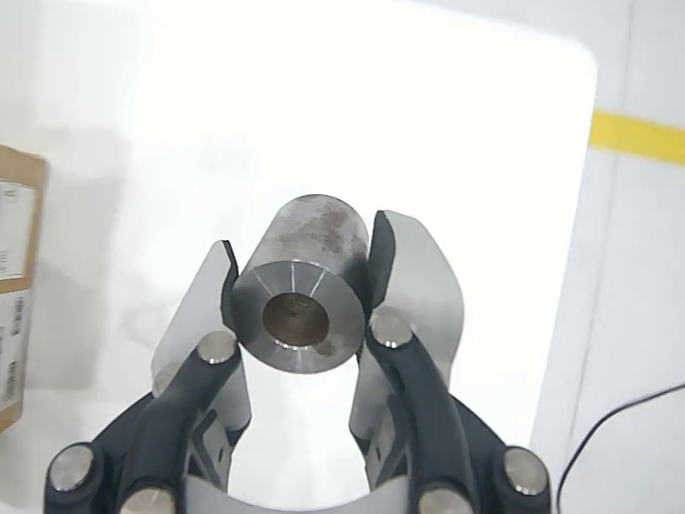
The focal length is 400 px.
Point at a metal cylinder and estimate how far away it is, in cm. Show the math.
Pixel: (303, 282)
Edges: (235, 284), (367, 284)
Size in the image = 367 − 235 = 132 px
True size ≈ 3.4 cm
Depth = focal length × true size ÷ size in the image = 400 × 3.4 ÷ 132 = 10.3 cm
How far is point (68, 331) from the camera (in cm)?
34.8
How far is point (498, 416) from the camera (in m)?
0.371
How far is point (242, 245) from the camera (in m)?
0.357
